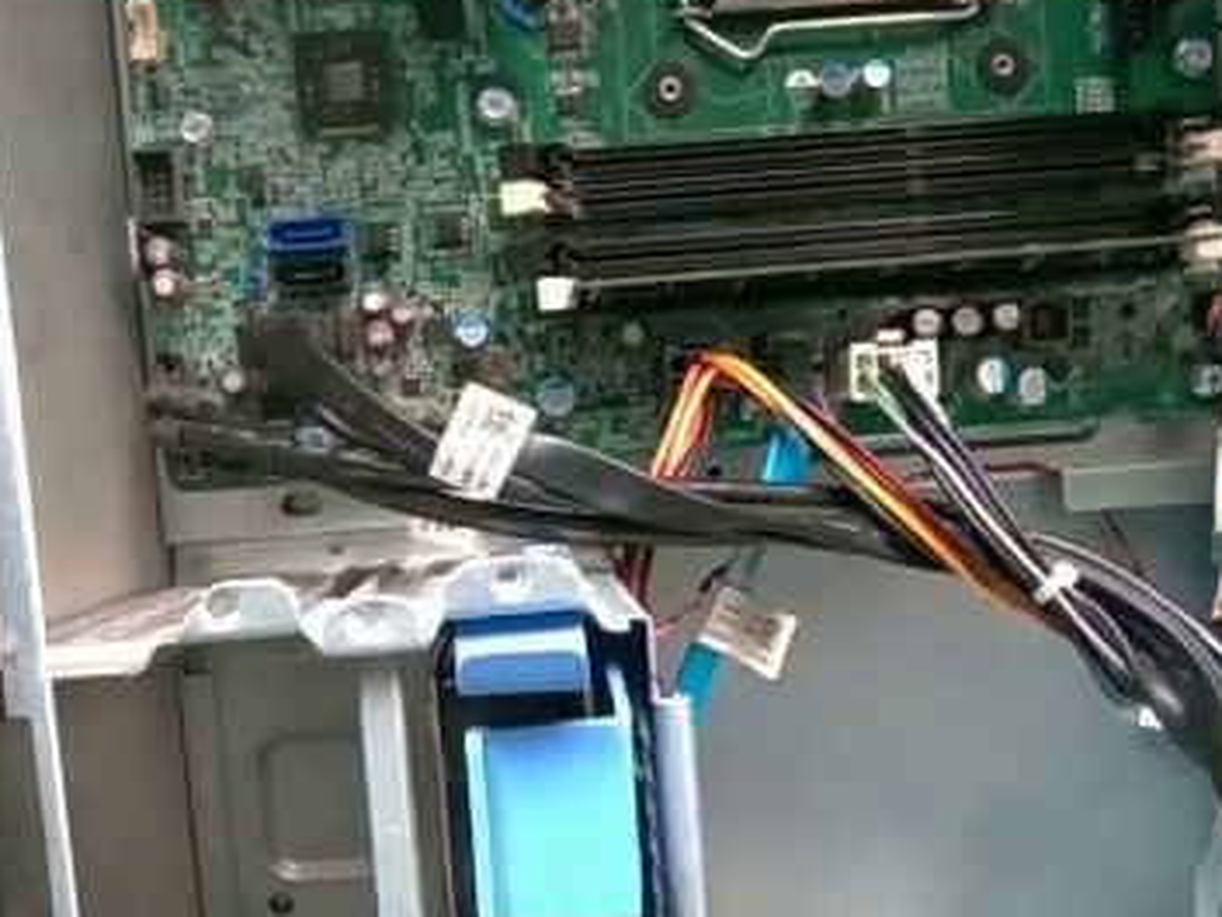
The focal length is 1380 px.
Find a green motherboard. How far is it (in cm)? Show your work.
Pixel: (303, 98)
Edge pixels: (126, 88), (1220, 88)
Size in the image = 1220 − 126 = 1094 px
Real size ≈ 24.4 cm
Distance from the camera = focal length × real size ÷ size in the image = 1380 × 24.4 ÷ 1094 = 30.8 cm
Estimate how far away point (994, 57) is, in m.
0.30
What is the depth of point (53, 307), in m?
0.25
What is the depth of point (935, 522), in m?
0.26
